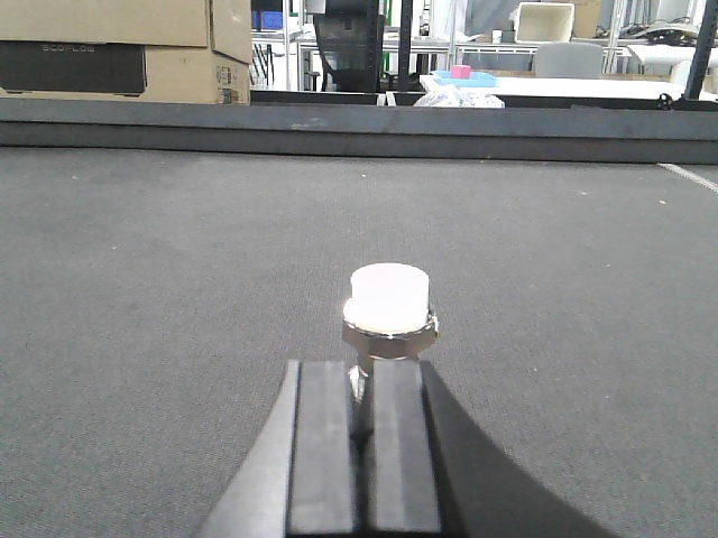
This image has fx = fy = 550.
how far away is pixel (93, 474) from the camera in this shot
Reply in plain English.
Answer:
From where the picture was taken, pixel (93, 474) is about 30 cm away.
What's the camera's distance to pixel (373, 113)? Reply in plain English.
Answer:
The depth of pixel (373, 113) is 91 cm.
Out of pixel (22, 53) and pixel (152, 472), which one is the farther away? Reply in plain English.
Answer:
Given pixel (22, 53) and pixel (152, 472), the farther one from the lens is pixel (22, 53).
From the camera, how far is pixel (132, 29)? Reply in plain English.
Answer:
The range from the camera to pixel (132, 29) is 88 cm.
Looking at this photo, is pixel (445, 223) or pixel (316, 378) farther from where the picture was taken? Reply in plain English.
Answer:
Between pixel (445, 223) and pixel (316, 378), the object deeper in the scene is pixel (445, 223).
